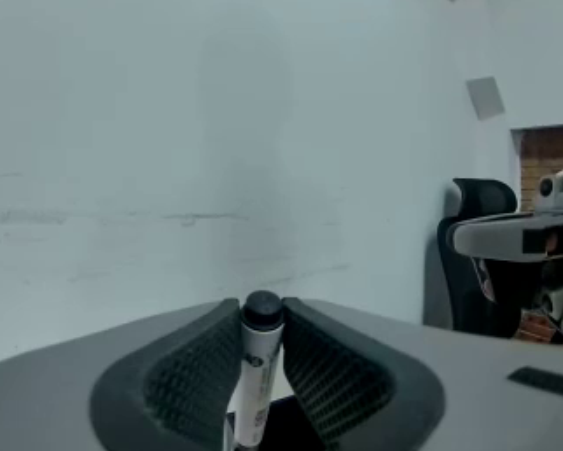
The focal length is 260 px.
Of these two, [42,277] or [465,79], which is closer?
[42,277]

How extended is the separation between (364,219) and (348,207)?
0.244 ft

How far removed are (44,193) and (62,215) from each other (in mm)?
46

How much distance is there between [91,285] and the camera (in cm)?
38.4

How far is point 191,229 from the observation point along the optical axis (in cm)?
46.3

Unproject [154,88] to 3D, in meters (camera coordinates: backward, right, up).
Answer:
(-0.380, -0.218, 0.231)

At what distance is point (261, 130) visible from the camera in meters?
0.505

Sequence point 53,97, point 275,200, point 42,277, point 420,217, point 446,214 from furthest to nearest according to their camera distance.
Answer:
point 446,214, point 420,217, point 275,200, point 42,277, point 53,97

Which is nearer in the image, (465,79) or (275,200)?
(275,200)

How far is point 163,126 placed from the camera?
40.2 cm

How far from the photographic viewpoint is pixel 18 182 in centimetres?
29.3

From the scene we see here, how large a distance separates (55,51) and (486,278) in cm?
65.8

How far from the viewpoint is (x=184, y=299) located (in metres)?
0.476

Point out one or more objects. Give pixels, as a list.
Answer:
- pen (250, 385)

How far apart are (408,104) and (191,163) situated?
0.738 metres

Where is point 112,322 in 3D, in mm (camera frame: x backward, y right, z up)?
(-413, -290, -183)

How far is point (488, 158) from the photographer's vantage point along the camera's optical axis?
1190 millimetres

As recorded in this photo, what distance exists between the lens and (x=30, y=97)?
27.4cm
